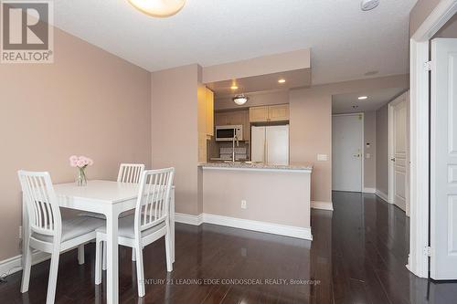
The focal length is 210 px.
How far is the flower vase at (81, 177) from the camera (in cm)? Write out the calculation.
Endpoints: (81, 167), (81, 186)
Real size ≈ 18.8 cm
Apparent size = 186 − 167 = 19 px
Depth = focal length × real size ÷ apparent size = 210 × 18.8 ÷ 19 = 207.8 cm
